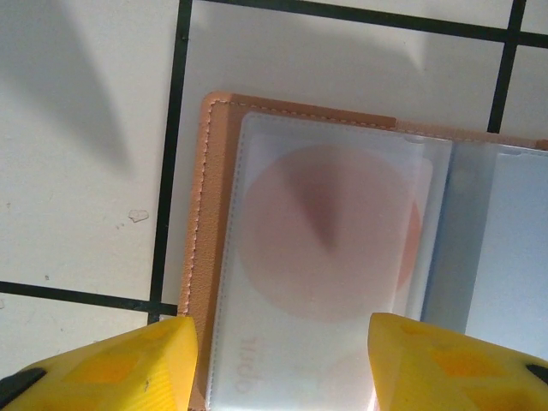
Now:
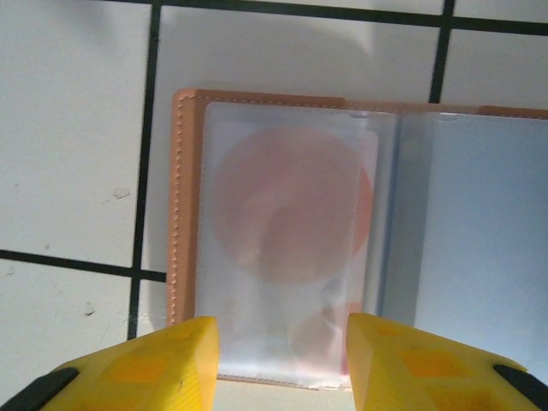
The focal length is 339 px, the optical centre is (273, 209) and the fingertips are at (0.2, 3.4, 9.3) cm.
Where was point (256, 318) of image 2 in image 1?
[282, 357]
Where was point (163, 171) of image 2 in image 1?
[186, 188]
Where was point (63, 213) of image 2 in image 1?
[68, 238]
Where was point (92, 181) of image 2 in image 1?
[104, 200]
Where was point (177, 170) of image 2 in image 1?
[201, 184]
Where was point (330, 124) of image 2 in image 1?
[379, 147]
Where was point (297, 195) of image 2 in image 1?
[338, 223]
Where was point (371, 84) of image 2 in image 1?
[423, 104]
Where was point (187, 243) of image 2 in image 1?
[207, 269]
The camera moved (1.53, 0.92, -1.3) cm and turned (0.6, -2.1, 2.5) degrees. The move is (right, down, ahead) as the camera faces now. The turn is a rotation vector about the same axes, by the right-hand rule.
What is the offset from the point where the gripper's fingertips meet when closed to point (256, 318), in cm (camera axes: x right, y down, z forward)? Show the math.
Match in image 1: (282, 357)
Lens distortion: small
Without the rotation = (282, 357) rotated by (-0.6, 2.1, -2.5) degrees = (301, 361)
Parallax in x = 301 - 256 = 45 px
Pixels from centre = 301 - 273 = 28 px
Depth = (focal length * move right - pixels from centre * move ahead) / parallax = (339 * 1.53 - 28 * (-1.3)) / 45 = (518.67 - (-36.4)) / 45 = 555.07 / 45 = 12.3 cm
Right of the camera = (x - centre x) * depth / focal length = (256 - 273) * 12.3 / 339 = -0.6 cm
Down from the camera = (y - centre y) * depth / focal length = (318 - 209) * 12.3 / 339 = 4.0 cm
From the fingertips = (right, down, depth) - fingertips = (-0.6, 4.0, 12.3) - (0.2, 3.4, 9.3) = (-0.8, 0.6, 3.0) cm
Is that point where the fingertips would close? no
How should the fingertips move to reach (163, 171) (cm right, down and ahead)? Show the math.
Match in image 1: (186, 188)
Lens distortion: small
Without the rotation = (186, 188) rotated by (-0.6, 2.1, -2.5) degrees = (198, 195)
Parallax in x = 198 - 163 = 35 px
Pixels from centre = 198 - 273 = -75 px
Depth = (focal length * move right - pixels from centre * move ahead) / parallax = (339 * 1.53 - (-75) * (-1.3)) / 35 = (518.67 - 97.5) / 35 = 421.17 / 35 = 12.0 cm
Right of the camera = (x - centre x) * depth / focal length = (163 - 273) * 12.0 / 339 = -3.9 cm
Down from the camera = (y - centre y) * depth / focal length = (171 - 209) * 12.0 / 339 = -1.3 cm
From the fingertips = (right, down, depth) - fingertips = (-3.9, -1.3, 12.0) - (0.2, 3.4, 9.3) = (-4.1, -4.7, 2.7) cm
Is that point where the fingertips would close? no
